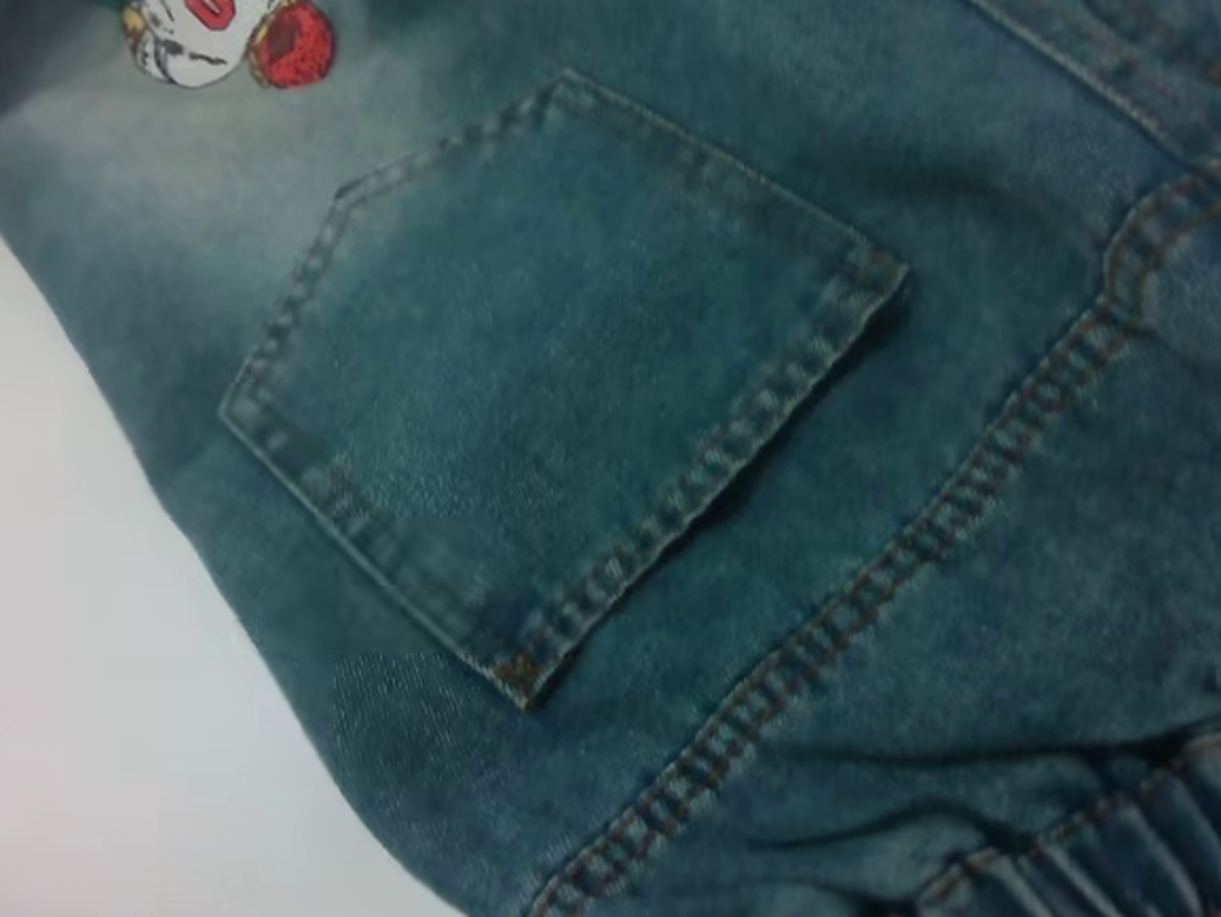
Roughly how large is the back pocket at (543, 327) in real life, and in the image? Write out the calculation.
Actual size: about 12.2 cm
Edges: (344, 550), (705, 147)
Size in the image = sqrt((705 - 344)^2 + (550 - 147)^2) = 541 px
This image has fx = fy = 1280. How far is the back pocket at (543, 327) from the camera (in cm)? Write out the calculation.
Distance = focal length * actual size / size in the image = 1280 * 12.2 / 541 = 28.9 cm
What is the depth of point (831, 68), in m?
0.277
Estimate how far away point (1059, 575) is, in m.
0.228
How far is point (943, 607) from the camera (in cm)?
23.3
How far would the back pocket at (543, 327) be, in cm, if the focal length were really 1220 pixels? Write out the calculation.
Distance = focal length * actual size / size in the image = 1220 * 12.2 / 541 = 27.5 cm
